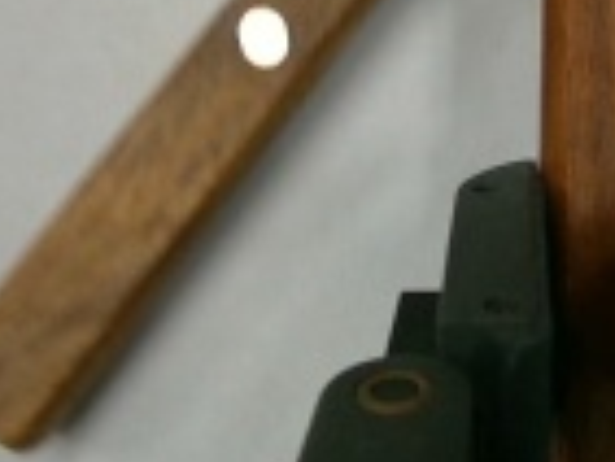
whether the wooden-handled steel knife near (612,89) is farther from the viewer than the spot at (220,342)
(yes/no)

No.

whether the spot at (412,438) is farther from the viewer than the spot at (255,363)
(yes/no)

No.

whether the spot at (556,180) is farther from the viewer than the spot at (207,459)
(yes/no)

No.

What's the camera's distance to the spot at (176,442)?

13.4 cm.

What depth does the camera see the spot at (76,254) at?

12.8 cm.

